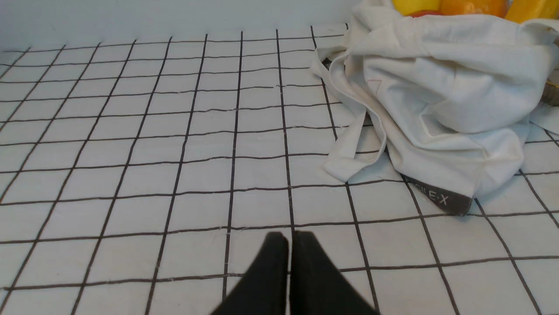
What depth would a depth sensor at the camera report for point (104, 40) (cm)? 51.6
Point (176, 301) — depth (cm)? 24.5
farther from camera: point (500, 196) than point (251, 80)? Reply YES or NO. NO.
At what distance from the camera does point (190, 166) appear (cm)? 33.5
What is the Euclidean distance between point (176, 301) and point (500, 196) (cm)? 24.5
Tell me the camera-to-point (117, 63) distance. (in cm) 47.3
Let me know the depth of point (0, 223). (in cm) 29.5
